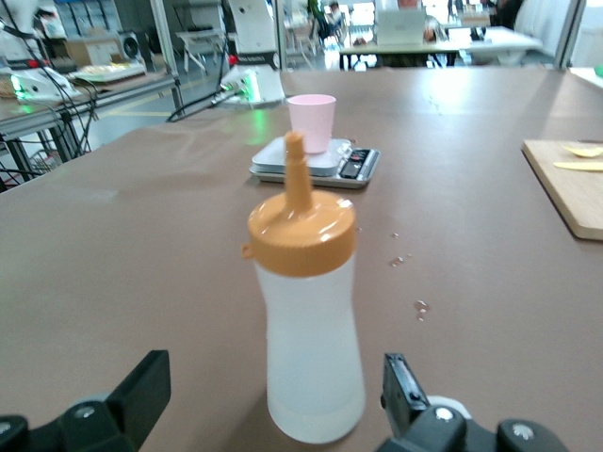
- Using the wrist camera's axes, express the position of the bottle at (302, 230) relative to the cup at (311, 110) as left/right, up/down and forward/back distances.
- 12 millimetres left, 181 millimetres down, 395 millimetres back
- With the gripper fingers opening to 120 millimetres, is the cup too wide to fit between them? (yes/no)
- no
